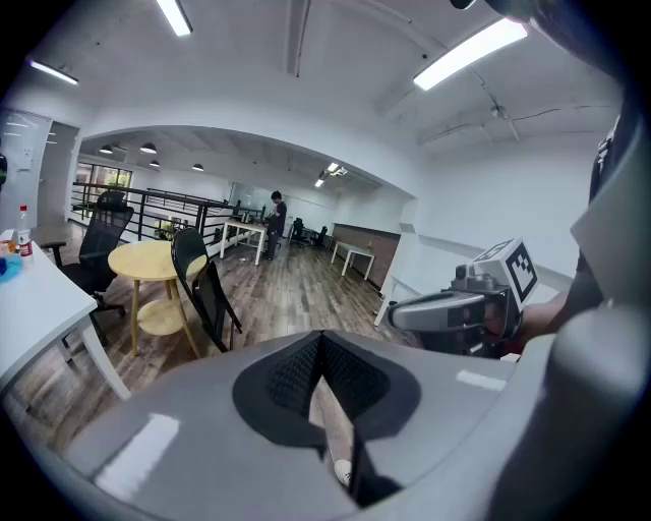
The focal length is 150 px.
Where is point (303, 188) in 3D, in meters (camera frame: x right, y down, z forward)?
(-0.763, -2.862, 6.261)

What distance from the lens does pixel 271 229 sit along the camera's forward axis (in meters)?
3.372

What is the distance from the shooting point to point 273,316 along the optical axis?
1594 millimetres

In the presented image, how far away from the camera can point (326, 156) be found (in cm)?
211.7

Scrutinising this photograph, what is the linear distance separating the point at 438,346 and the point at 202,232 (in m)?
2.940

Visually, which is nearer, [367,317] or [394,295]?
[367,317]

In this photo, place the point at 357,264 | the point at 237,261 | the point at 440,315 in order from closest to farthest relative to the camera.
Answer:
the point at 440,315 < the point at 237,261 < the point at 357,264

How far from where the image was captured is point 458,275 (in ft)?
0.545

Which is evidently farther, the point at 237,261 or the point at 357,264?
the point at 357,264

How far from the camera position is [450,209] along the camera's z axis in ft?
6.465

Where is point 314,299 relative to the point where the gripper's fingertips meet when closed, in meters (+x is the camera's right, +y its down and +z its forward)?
(-0.109, 0.629, 2.170)

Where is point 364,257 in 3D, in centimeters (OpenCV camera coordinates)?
(128.9, 8.4, 445.6)

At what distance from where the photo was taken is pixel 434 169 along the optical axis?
2312 mm

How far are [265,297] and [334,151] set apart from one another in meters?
2.351

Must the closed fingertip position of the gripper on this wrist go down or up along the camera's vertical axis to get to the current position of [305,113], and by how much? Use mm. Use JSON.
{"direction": "up", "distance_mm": 2251}

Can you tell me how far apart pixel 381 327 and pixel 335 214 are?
524.6cm

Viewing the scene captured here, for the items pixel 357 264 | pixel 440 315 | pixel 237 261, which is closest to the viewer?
pixel 440 315

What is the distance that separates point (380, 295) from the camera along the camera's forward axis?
315.7 centimetres

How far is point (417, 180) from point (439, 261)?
5.098 ft

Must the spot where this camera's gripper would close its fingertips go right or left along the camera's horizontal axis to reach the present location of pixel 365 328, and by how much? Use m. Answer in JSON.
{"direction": "right", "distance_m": 0.580}

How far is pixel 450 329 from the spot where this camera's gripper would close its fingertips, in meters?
0.118

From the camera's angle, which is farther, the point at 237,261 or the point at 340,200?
the point at 340,200

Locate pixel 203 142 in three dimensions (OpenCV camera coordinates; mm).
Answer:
(-4849, -4644, 4522)

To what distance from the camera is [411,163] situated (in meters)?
2.379

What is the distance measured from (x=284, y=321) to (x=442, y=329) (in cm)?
169.9

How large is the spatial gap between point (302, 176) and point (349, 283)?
5.007m

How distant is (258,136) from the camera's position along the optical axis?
1.843 meters
